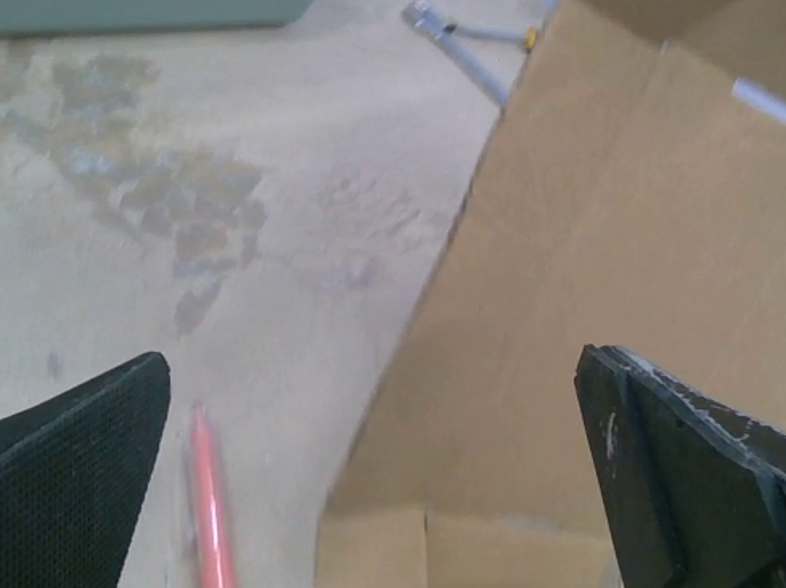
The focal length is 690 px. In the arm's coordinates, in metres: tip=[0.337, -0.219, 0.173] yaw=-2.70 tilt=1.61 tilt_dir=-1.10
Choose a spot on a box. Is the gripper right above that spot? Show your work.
Box: at (682, 228)
Going straight down, the gripper lands at: (183, 583)
Error right in the image ≈ 0.104 m
Error up in the image ≈ 0.082 m
Image right, in the arm's axes = (cos(yaw), sin(yaw)) = (cos(-2.70), sin(-2.70)) = (-0.904, -0.427)
Image up, in the arm's axes = (-sin(yaw), cos(yaw)) = (0.427, -0.904)
Move = error right × image right + error up × image up = 0.104 × (-0.904, -0.427) + 0.082 × (0.427, -0.904) = (-0.059, -0.119) m
Goal = tip + move = (0.337, -0.219) + (-0.059, -0.119) = (0.278, -0.338) m
Distance to move = √((-0.059)² + (-0.119)²) = 0.133 m
Lined up (within 0.02 m)? 0.133 ≥ 0.02, so no
